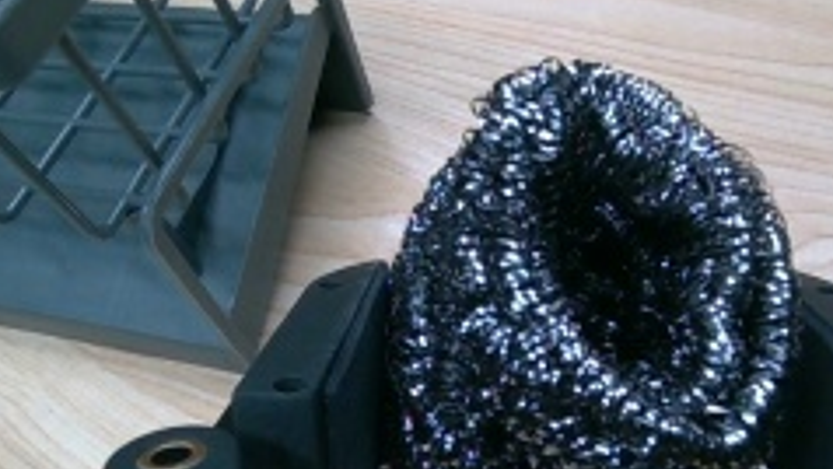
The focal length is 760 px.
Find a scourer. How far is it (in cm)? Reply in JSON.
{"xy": [544, 418], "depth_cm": 7.5}
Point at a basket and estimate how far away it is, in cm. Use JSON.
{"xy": [43, 106], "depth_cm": 21.4}
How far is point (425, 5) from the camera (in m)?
0.26
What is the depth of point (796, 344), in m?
0.08
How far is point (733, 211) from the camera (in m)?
0.09
